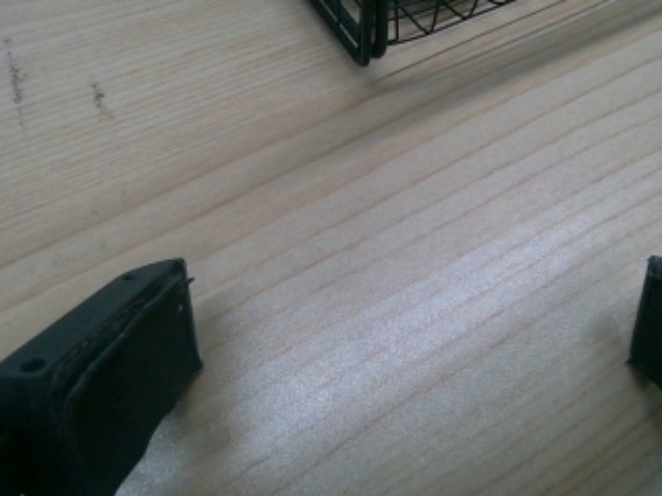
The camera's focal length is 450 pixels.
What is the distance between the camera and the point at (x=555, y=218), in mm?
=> 107
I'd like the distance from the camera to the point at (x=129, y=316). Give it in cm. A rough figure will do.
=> 7
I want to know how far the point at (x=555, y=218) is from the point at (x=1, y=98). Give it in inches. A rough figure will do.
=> 6
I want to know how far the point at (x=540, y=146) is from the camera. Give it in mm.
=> 117
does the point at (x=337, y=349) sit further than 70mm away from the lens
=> yep
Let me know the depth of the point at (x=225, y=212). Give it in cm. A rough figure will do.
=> 12
